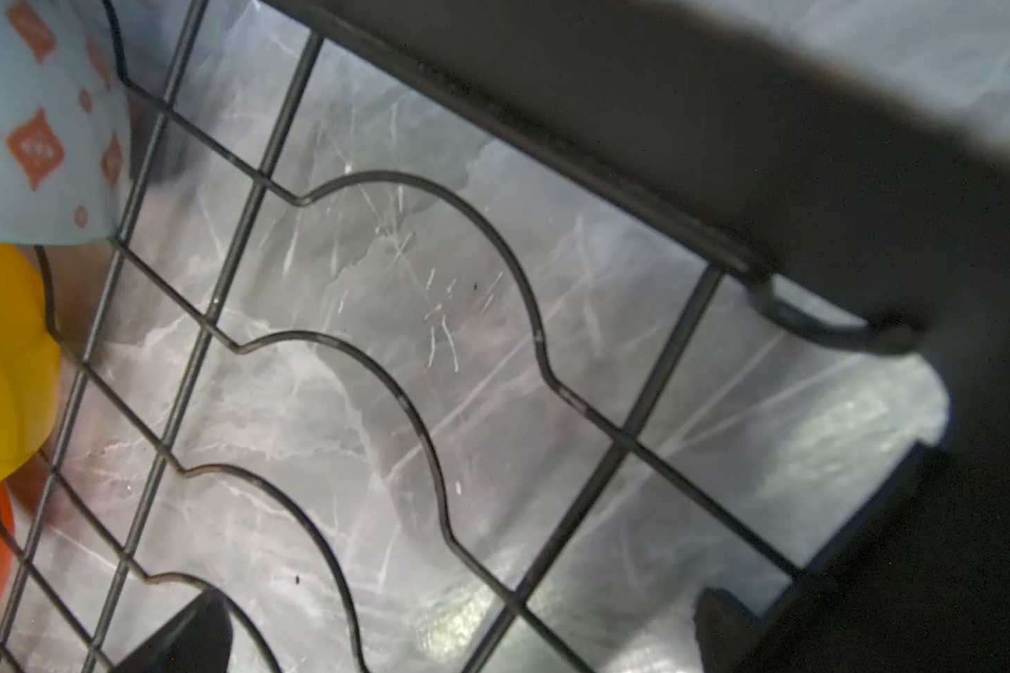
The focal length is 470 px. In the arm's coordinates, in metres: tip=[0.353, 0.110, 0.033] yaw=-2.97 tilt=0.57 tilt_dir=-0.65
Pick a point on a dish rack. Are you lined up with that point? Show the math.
Dish rack: pixel (821, 155)
Where the gripper would land: (500, 567)
Gap right in the image ~ 0.060 m
Gap up in the image ~ 0.085 m
Image right, in the arm's axes = (cos(yaw), sin(yaw)) = (cos(-2.97), sin(-2.97)) = (-0.985, -0.171)
Image up, in the arm's axes = (-sin(yaw), cos(yaw)) = (0.171, -0.985)
Move = gap right * image right + gap up * image up = 0.060 * (-0.985, -0.171) + 0.085 * (0.171, -0.985) = (-0.045, -0.094) m
New position = tip + move = (0.353, 0.110) + (-0.045, -0.094) = (0.308, 0.016) m
Distance to move = sqrt((-0.045)**2 + (-0.094)**2) = 0.104 m
Lined up (within 0.02 m)? 0.104 >= 0.02, so no
